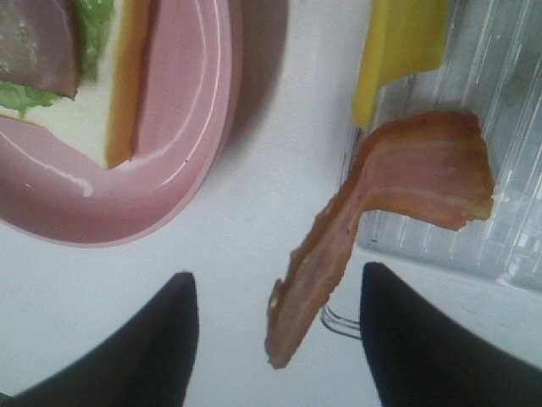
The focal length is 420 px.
Tell me whether the jaws would still fall short of the plate at [59, 198] once pushed 3 inches along their axis. Return JSON.
=> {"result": true}
Do we move right or left to line up with the bread slice? Return JSON.
=> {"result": "left"}
How far apart are the fingertips and the bacon? In inches, please. Return JSON.
=> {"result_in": 3.6}
what's the forward distance to the bread slice from the fingertips along the tool axis
In inches, please. Return JSON.
=> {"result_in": 3.8}
Would a move to the left bring the gripper in line with the plate at [59, 198]? Return JSON.
=> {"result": true}
In the camera on the hand, the bread slice is how much up or down from the gripper center line? In inches, please. Return JSON. Count up as positive.
=> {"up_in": 1.2}
